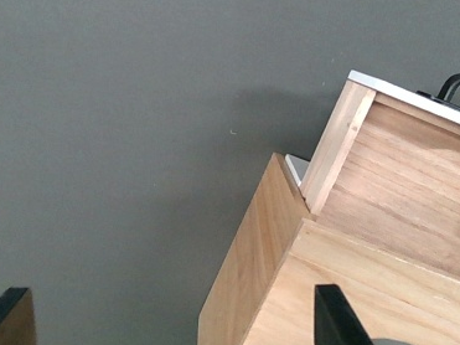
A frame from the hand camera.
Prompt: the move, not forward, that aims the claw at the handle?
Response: Right by 0.227 metres, up by 0.080 metres

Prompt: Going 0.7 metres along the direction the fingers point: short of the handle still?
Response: No

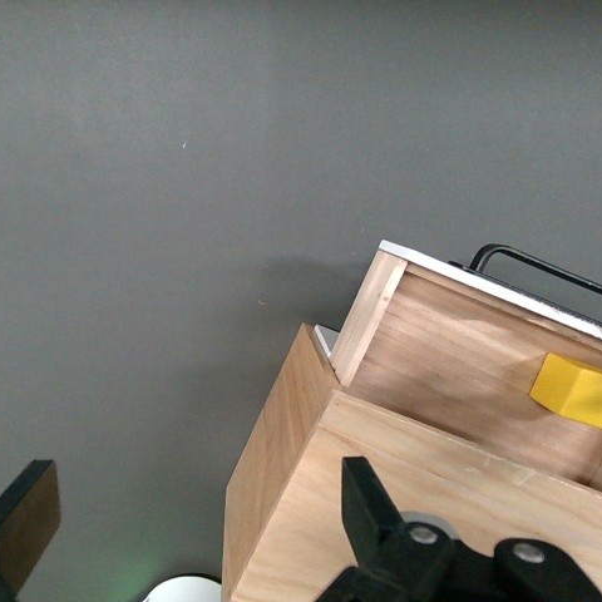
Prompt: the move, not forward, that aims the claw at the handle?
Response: Right by 0.233 metres, up by 0.083 metres

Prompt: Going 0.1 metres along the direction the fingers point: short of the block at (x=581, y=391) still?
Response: Yes

